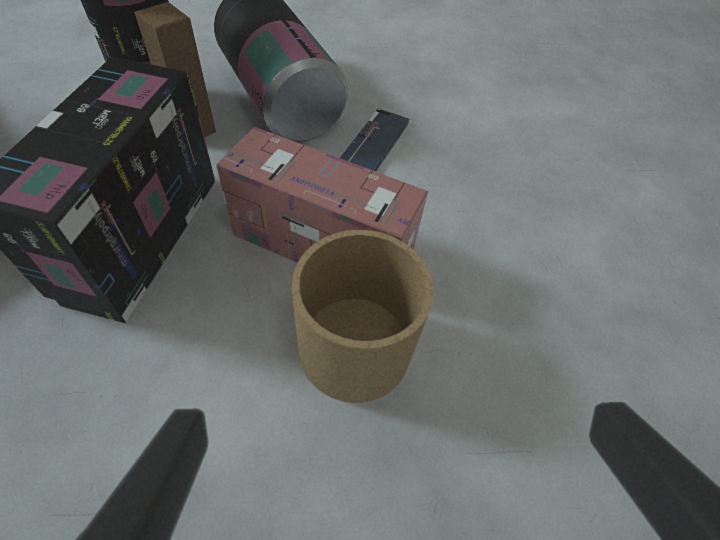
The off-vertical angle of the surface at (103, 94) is 90 deg.
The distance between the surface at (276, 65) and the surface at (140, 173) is 125 millimetres.
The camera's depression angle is 54 deg.
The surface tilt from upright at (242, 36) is 43 deg.
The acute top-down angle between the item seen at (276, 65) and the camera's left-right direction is 63 deg.
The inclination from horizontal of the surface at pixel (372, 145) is 0 deg.
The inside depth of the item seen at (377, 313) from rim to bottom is 57 millimetres.
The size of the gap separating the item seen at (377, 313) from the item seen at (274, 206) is 5 millimetres.
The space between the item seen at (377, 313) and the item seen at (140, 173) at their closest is 95 millimetres.
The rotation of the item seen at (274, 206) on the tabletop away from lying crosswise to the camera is 25 deg.
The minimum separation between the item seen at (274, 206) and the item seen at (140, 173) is 31 millimetres.
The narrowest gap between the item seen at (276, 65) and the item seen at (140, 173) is 48 millimetres.
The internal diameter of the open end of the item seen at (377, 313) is 56 millimetres.
